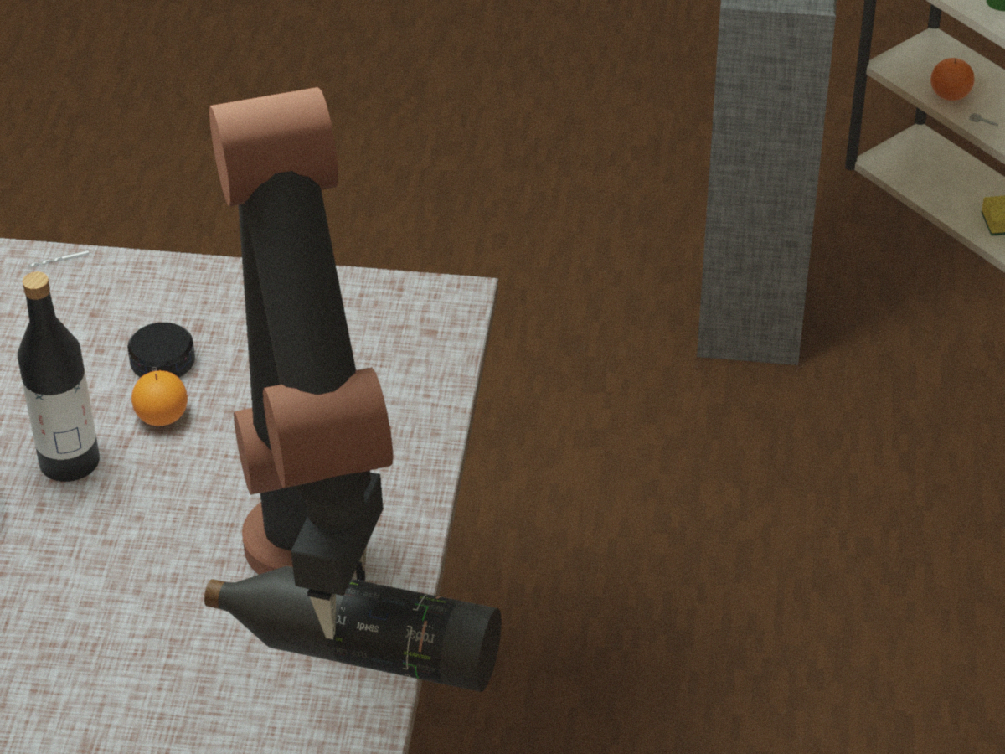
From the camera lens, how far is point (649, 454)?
4.08 metres

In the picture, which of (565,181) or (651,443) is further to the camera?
(565,181)

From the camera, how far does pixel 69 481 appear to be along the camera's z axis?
9.793 ft

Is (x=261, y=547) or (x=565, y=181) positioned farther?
(x=565, y=181)

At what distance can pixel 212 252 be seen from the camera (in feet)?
14.64

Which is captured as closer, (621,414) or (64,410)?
(64,410)

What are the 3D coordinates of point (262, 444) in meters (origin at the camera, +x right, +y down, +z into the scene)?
(-0.272, 0.076, 2.727)

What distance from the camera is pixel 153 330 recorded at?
3.13 metres

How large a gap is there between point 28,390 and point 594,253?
174.6 centimetres

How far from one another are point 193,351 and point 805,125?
1212mm

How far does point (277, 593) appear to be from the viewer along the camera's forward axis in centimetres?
250.1

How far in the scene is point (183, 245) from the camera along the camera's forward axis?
14.688 ft

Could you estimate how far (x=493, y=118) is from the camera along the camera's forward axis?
186.90 inches

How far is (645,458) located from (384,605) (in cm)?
163.5

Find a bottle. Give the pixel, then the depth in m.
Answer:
(55, 389), 2.875 m

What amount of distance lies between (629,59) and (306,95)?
2622 millimetres

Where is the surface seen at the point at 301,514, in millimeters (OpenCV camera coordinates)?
(-235, 161, 2813)

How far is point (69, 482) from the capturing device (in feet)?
9.79
